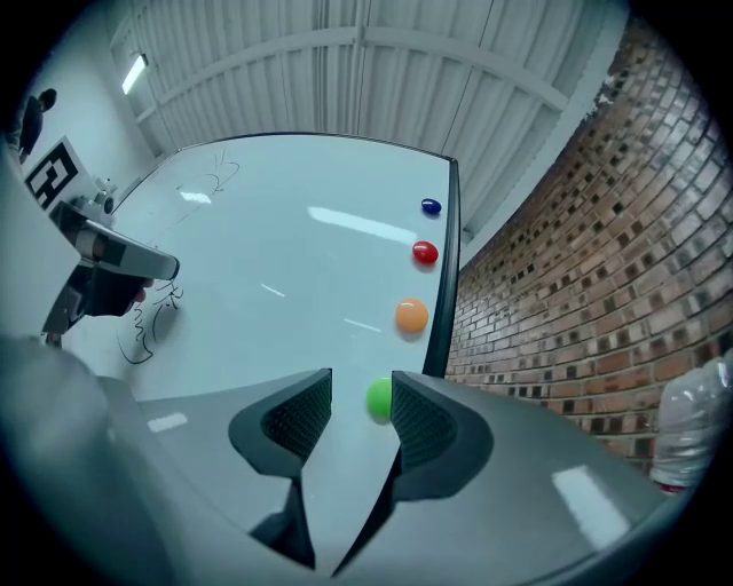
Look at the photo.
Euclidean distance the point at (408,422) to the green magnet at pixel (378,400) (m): 0.040
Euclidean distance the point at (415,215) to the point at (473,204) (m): 1.709
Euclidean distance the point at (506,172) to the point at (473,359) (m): 1.498
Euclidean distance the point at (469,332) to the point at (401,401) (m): 1.261
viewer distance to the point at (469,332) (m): 1.095
